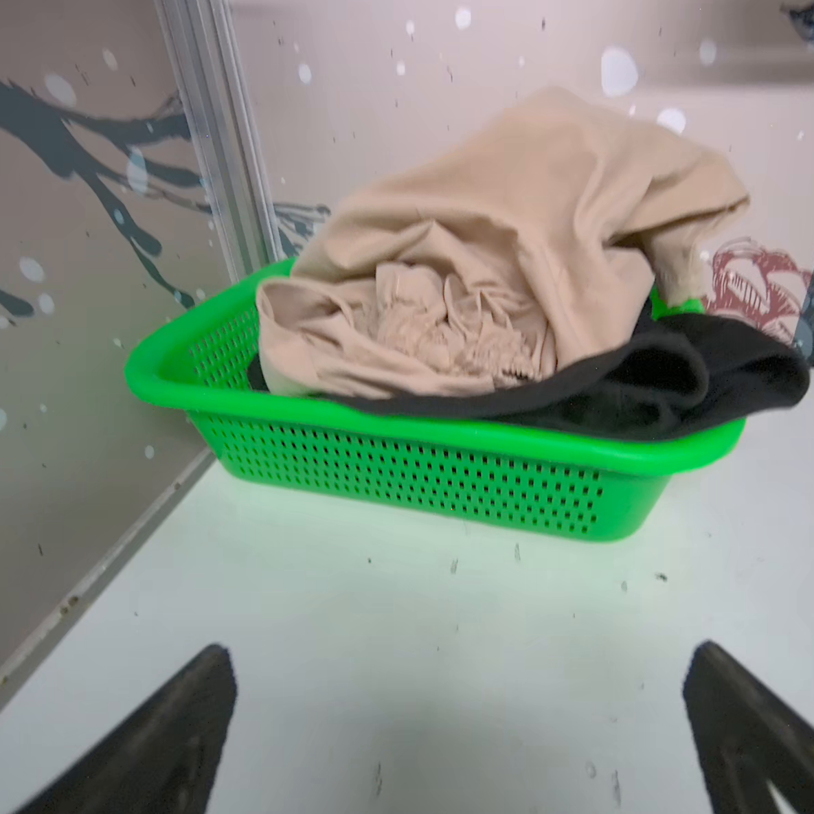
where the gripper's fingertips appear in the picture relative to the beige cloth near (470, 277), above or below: below
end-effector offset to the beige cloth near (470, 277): right by 1 cm, up by 2 cm, forward by 25 cm
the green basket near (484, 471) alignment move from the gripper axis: right by 2 cm, down by 6 cm
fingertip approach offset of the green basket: 15 cm
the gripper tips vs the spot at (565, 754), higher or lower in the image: higher
